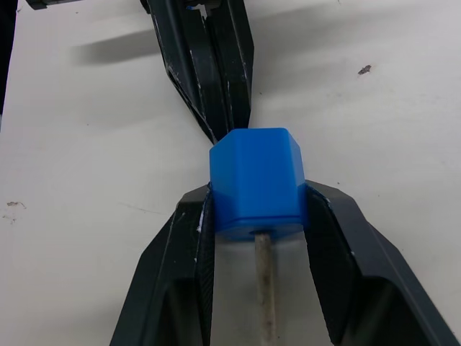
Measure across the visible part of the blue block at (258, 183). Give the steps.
Actual size ≈ 3.0 cm
Edge pixels: (211, 186), (305, 181)
Apparent size = √((305 − 211)² + (186 − 181)²) = 94 px
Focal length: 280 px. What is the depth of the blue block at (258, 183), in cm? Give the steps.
Distance from the camera = focal length × actual size ÷ apparent size = 280 × 3.0 ÷ 94 = 8.9 cm
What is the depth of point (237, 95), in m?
0.101
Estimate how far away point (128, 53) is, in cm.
14.0
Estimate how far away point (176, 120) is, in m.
0.121
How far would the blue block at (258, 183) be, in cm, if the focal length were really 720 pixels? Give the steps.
Distance from the camera = focal length × actual size ÷ apparent size = 720 × 3.0 ÷ 94 = 23.0 cm
